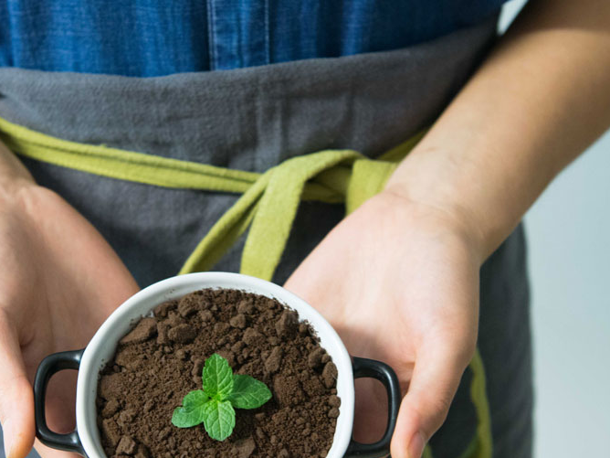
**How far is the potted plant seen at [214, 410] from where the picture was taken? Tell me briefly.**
The z-distance from the camera to the potted plant seen at [214, 410] is 44 cm.

